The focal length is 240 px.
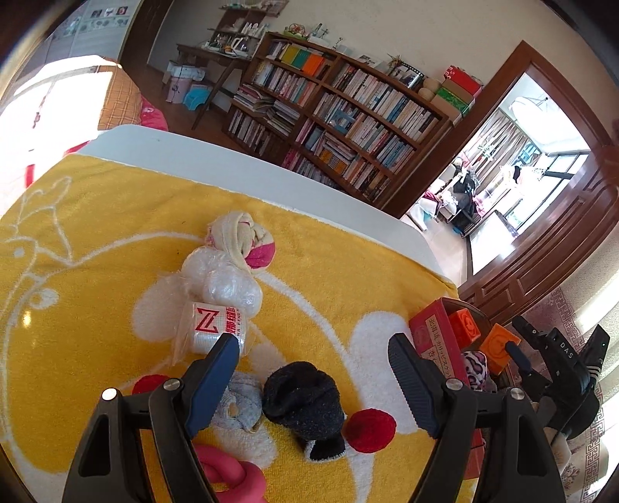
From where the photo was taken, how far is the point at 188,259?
178 mm

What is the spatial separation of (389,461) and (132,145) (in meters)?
0.56

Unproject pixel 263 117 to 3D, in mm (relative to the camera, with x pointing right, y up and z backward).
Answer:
(-403, 1248, -1593)

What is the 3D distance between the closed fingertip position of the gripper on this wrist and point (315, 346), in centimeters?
9.4

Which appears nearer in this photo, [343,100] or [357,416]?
[357,416]

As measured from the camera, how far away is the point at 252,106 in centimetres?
155.3

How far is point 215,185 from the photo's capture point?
306 mm

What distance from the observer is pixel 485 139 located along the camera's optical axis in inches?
116.74

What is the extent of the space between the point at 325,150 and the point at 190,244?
1.53m

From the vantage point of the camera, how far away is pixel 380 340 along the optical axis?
0.26m

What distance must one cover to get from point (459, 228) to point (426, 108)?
3689 mm

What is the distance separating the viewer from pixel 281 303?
0.23 meters

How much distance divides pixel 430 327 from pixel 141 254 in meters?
0.34

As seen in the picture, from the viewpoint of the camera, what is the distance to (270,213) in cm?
31.5

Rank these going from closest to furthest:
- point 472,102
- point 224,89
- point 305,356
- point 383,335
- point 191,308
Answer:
point 191,308 → point 305,356 → point 383,335 → point 472,102 → point 224,89

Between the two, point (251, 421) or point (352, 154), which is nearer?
point (251, 421)

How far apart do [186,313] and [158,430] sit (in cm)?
11.5

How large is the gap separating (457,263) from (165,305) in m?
3.47

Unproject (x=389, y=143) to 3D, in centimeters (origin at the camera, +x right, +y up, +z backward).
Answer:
(46.3, 79.3, -125.7)

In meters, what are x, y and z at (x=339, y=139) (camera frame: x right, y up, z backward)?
(0.171, 0.888, -1.413)

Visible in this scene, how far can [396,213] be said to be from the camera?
5.182 feet

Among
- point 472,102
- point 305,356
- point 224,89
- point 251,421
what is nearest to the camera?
point 251,421

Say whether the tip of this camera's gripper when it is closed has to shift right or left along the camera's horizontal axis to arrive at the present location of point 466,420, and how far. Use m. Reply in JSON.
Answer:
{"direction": "right", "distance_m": 0.047}

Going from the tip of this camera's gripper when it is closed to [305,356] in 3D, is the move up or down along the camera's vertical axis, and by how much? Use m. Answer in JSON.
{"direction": "down", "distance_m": 0.040}

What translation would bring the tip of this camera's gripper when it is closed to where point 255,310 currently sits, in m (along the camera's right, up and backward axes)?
(-0.045, 0.005, -0.054)

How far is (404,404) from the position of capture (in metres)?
0.22
